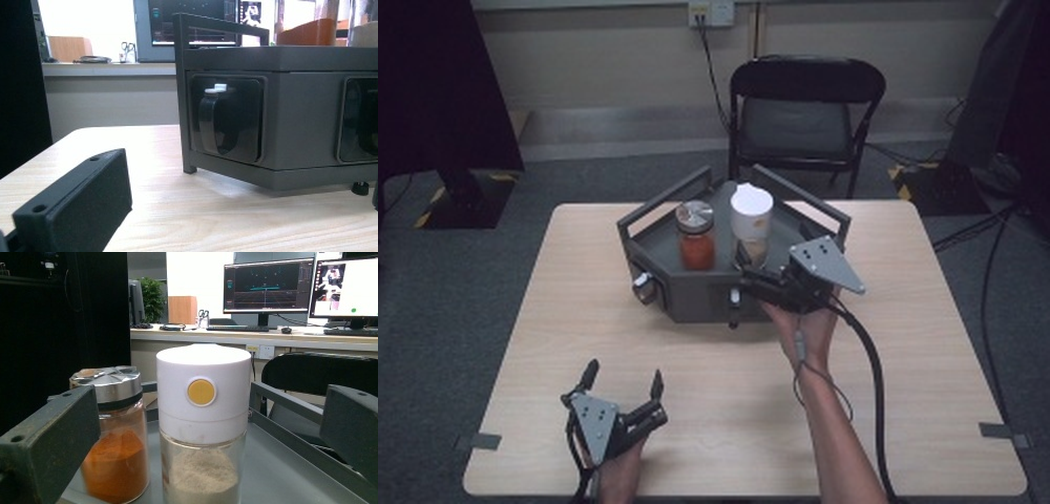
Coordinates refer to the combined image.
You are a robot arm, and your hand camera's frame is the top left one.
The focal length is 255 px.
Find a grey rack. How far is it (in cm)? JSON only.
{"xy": [305, 117], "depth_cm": 24.4}
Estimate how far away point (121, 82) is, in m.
1.49
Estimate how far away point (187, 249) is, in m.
0.19
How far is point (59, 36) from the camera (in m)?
3.07
